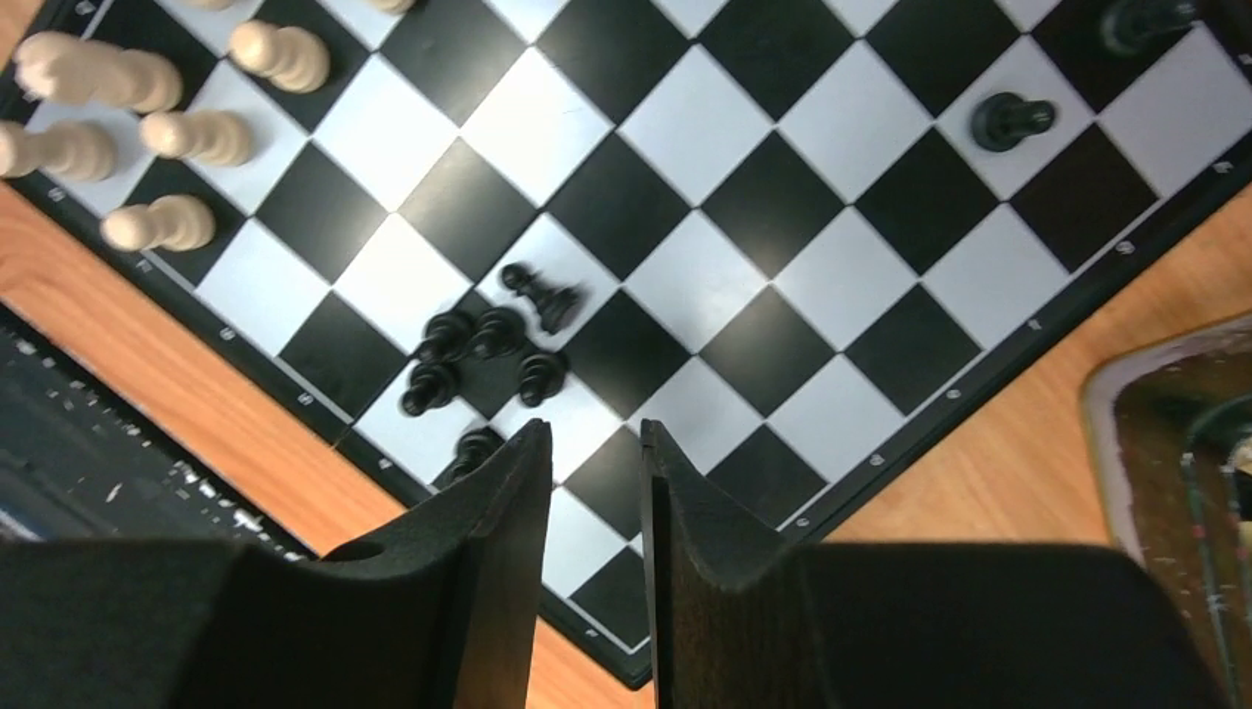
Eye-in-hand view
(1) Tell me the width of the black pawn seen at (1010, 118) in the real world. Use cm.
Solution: About 2.1 cm.
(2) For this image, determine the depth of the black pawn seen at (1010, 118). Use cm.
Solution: Its depth is about 16.5 cm.
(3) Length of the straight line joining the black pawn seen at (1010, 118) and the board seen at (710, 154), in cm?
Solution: 7.8 cm
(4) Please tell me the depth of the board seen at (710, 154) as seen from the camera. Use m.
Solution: 0.182 m, roughly.
